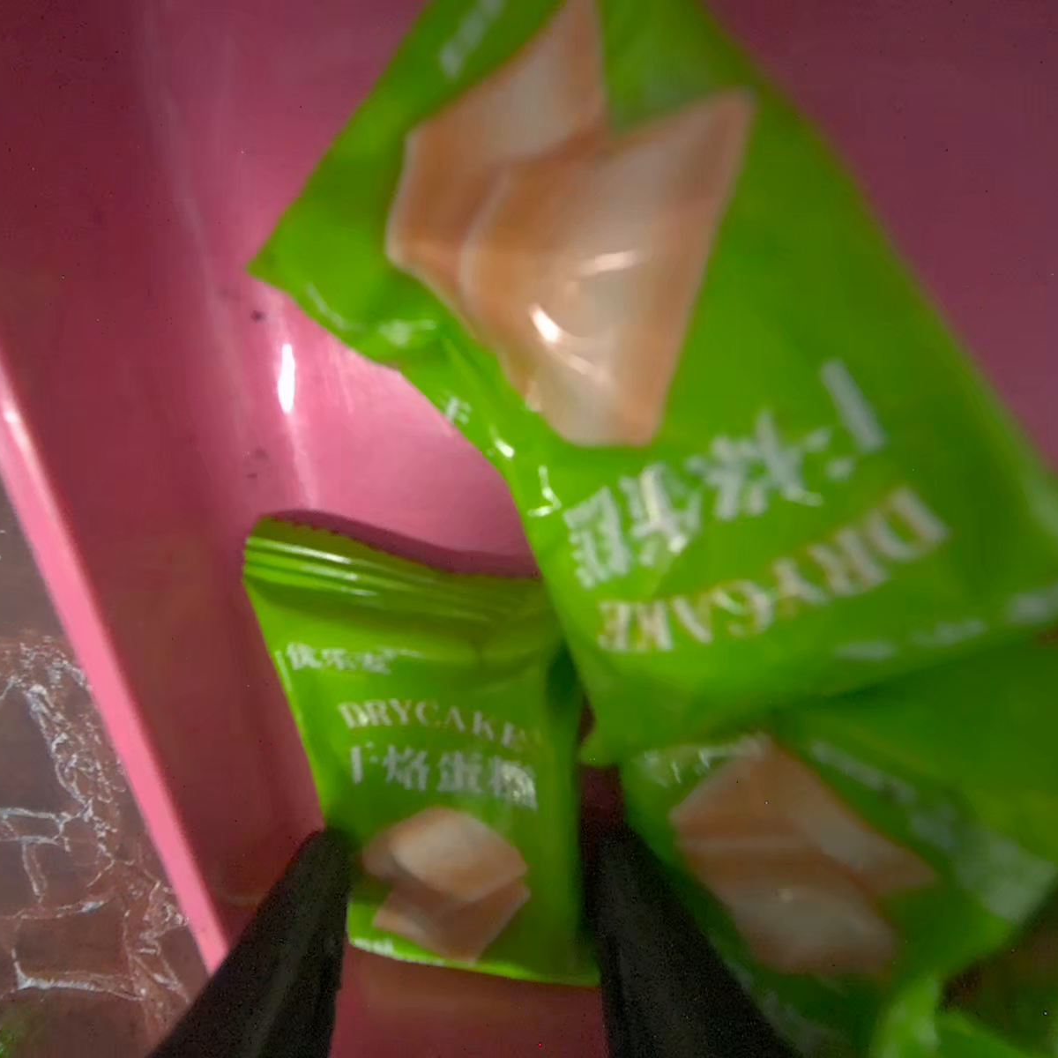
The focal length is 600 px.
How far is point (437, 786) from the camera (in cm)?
8.4
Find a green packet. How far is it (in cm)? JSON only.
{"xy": [420, 659], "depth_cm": 7.7}
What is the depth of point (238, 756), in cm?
9.2
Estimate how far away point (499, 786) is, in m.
0.081
